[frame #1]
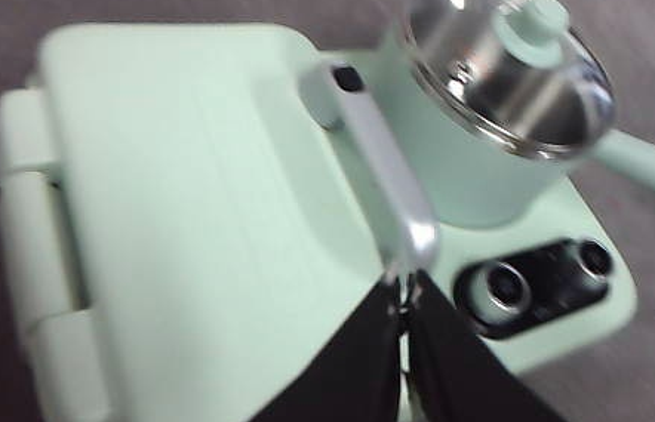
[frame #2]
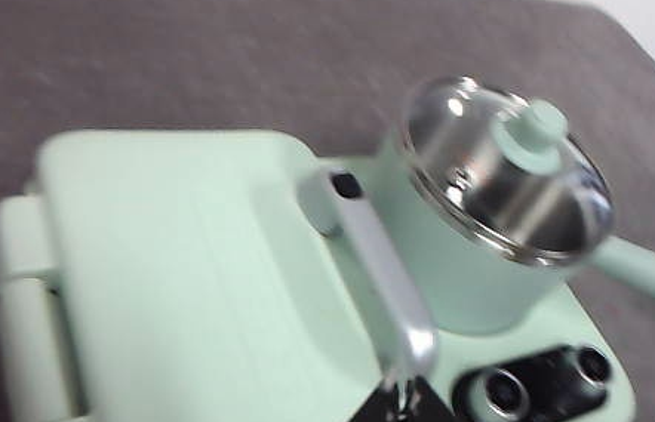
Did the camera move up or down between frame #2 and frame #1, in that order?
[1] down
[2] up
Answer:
[1] down
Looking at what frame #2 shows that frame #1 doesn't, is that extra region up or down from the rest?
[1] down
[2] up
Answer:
[2] up
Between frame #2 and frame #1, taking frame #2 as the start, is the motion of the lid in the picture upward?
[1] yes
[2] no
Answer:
[1] yes
